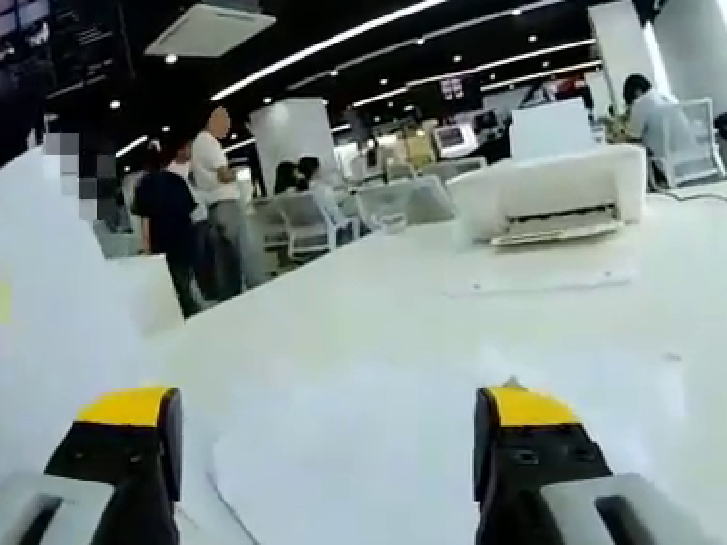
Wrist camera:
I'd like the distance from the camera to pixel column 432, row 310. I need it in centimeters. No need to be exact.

55 centimeters.

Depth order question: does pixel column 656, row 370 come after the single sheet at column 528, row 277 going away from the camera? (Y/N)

N

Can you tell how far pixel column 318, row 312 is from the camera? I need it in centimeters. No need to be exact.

64 centimeters.

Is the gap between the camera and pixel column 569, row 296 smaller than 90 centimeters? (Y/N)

Y

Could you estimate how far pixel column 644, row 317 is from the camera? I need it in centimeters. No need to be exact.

About 35 centimeters from the camera.

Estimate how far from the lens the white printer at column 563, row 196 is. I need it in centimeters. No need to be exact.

The depth is 75 centimeters.

